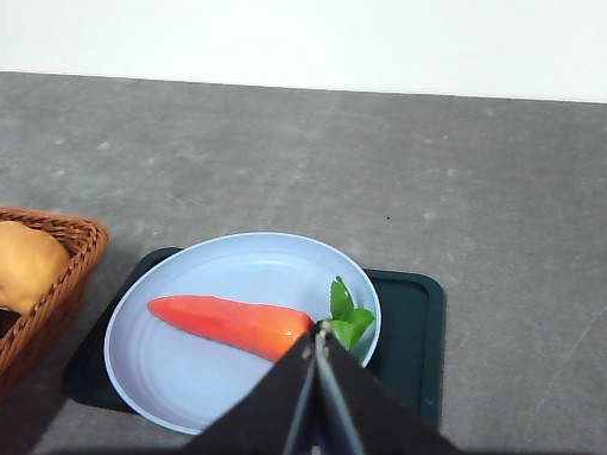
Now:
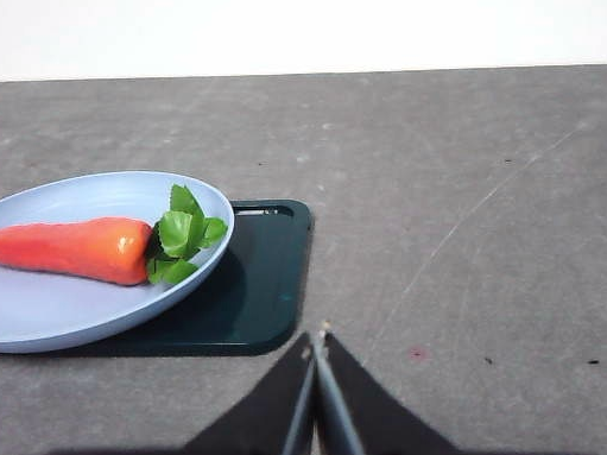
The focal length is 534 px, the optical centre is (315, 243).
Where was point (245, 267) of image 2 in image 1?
[385, 354]
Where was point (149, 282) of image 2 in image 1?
hidden
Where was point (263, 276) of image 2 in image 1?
[403, 366]
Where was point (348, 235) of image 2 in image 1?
[481, 324]
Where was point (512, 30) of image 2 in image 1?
out of view
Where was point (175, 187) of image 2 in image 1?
[333, 283]
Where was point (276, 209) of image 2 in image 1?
[410, 284]
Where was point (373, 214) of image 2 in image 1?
[504, 299]
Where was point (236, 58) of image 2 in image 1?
[359, 75]
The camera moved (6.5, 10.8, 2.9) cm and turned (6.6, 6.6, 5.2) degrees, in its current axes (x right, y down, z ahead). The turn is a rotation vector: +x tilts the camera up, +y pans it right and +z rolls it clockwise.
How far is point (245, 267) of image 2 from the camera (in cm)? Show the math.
Same point in image 1: (385, 354)
Lens distortion: small
Without the rotation = (385, 354) rotated by (-6.6, -6.6, -5.2) degrees = (337, 414)
Disparity in y = 414 - 267 = 147 px
Pixels from centre = 414 - 243 = 171 px
Depth = (focal length * move down - pixels from centre * move ahead) / disparity = (534 * 10.8 - 171 * 2.9) / 147 = (5767.2 - 495.9) / 147 = 5271.3 / 147 = 35.9 cm
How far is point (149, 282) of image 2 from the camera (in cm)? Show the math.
Same point in image 1: hidden, so can't triangulate
Estimated depth ≈ 34.1 cm
